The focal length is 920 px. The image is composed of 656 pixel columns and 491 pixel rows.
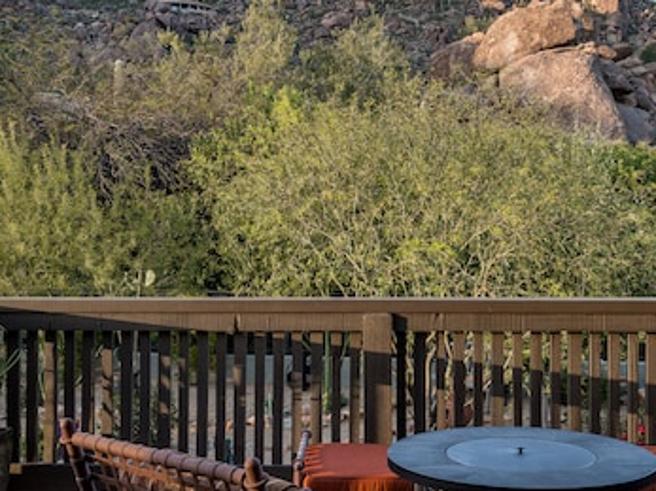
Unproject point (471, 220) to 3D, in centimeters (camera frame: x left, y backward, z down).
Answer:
(-131, -836, -23)

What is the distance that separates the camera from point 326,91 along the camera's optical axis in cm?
1677

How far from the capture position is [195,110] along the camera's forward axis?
12440 millimetres

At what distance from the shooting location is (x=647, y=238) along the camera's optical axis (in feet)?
29.1

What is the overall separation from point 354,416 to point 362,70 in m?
15.9

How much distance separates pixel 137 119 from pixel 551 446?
9.57 metres

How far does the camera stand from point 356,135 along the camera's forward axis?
29.7ft

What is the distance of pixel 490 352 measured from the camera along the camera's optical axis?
4.06 meters

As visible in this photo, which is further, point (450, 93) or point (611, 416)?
point (450, 93)

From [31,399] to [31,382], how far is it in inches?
5.8

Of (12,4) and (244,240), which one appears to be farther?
(12,4)

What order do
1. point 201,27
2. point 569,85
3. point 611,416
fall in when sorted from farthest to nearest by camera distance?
point 201,27, point 569,85, point 611,416

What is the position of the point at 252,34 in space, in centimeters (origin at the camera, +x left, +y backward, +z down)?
(141, -1713, -393)

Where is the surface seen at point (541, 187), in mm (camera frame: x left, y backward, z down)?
(-1982, -8520, -536)

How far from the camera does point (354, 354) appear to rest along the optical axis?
4.51 meters

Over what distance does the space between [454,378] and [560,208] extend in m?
4.86

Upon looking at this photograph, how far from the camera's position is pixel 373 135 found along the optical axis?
907cm

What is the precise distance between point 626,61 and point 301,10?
459 inches

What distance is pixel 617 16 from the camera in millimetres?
30892

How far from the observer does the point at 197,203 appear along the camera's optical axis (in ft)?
36.3

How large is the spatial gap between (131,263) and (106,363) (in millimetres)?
5825

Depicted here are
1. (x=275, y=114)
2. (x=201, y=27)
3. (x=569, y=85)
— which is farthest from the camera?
(x=201, y=27)

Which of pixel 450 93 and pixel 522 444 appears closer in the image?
pixel 522 444
